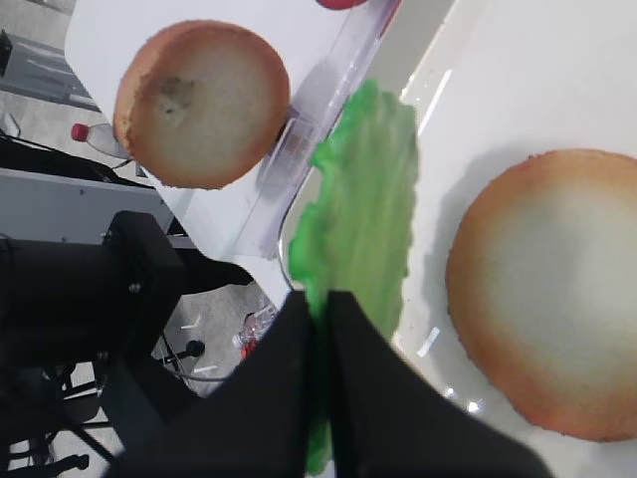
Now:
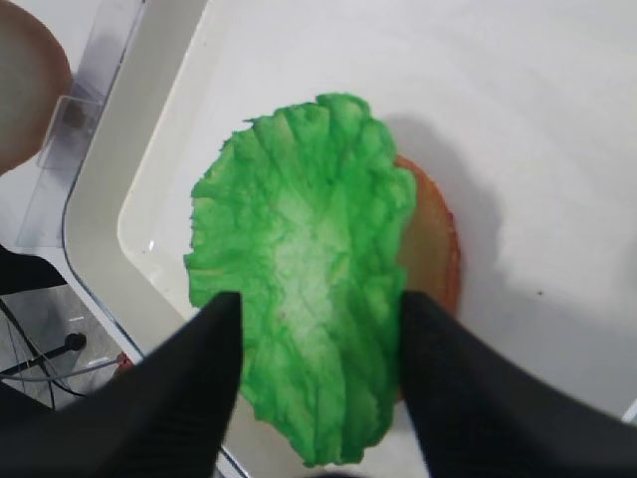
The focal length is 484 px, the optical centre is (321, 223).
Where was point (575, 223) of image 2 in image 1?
out of view
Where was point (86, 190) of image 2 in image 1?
[301, 206]
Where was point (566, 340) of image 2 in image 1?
out of view
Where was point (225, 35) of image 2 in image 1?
[454, 64]
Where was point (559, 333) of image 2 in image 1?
out of view
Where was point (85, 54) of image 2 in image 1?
[300, 82]
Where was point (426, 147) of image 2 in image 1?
out of view
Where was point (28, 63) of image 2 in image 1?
[260, 89]
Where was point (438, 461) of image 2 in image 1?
on the gripper
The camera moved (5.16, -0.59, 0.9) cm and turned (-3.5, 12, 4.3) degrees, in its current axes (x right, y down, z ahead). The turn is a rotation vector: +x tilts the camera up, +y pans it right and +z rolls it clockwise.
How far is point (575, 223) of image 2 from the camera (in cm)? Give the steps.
Same point in image 1: out of view, so can't triangulate
Estimated depth ≈ 15.0 cm
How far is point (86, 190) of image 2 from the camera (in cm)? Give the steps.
Same point in image 1: (301, 206)
Lens distortion: small
Without the rotation = (301, 206) rotated by (3.5, -12, -4.3) degrees = (194, 181)
Shift in x = 194 − 86 = 108 px
Pixels from centre = 194 − 321 = -127 px
Depth = (focal length × move right − pixels from centre × move ahead) ÷ shift = (484 × 5.16 − (-127) × 0.9) ÷ 108 = (2497.44 − (-114.3)) ÷ 108 = 2611.74 ÷ 108 = 24.2 cm
